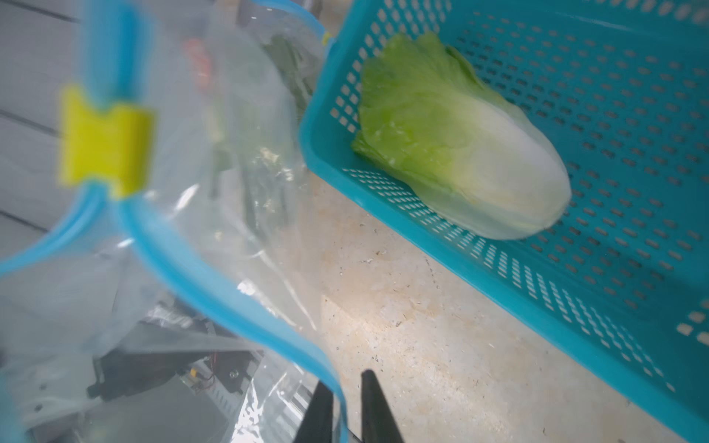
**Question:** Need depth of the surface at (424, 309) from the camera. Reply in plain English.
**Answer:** Close to 273 millimetres.

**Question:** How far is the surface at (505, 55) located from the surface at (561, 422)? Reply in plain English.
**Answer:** It comes to 323 millimetres.

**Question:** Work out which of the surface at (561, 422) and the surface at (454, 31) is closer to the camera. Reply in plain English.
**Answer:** Pretty sure it's the surface at (561, 422).

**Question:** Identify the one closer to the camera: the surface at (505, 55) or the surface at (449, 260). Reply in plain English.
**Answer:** The surface at (449, 260) is closer to the camera.

